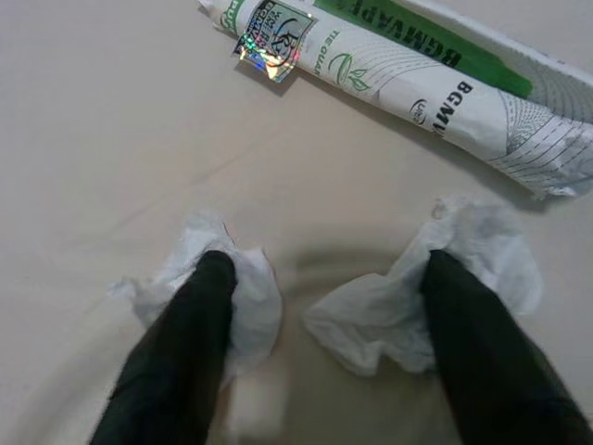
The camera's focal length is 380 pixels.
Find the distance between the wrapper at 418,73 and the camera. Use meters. It's roughly 0.102 m from the lens.
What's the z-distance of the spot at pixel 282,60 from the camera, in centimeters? Roughly 11.7 cm from the viewpoint.
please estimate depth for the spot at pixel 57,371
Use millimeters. Around 104 mm.
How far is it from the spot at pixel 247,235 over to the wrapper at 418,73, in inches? About 2.6 in, straight-line.
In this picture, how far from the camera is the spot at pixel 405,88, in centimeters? Estimated at 10.3 cm.
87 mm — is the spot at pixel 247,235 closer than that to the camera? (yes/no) No.
